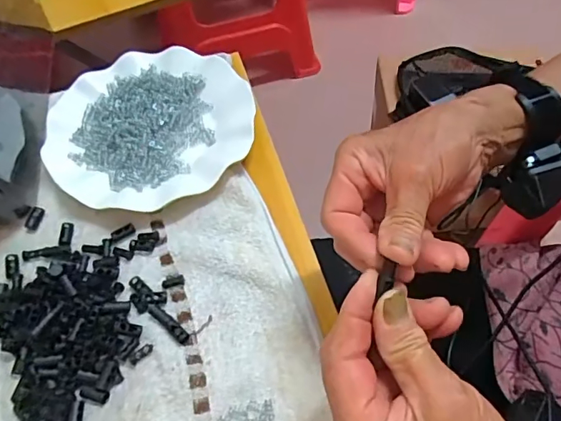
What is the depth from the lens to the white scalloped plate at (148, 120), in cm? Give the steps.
Opposite edges: (45, 129), (254, 129)
True span across the view ≈ 19.9 cm
Span in the image = 254 - 45 = 209 px
Focal length ≈ 480 px
Distance = focal length * true span / span in the image = 480 * 19.9 / 209 = 45.7 cm
